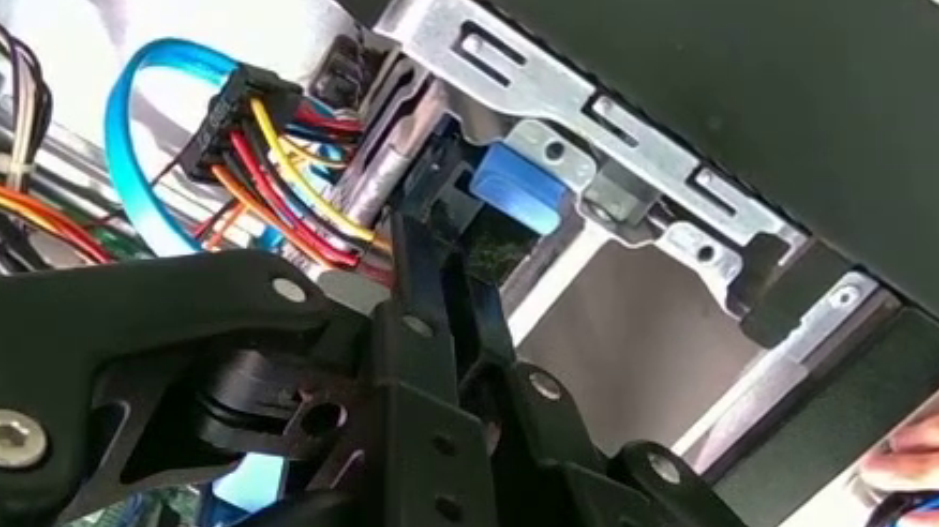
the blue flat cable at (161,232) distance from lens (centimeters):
15
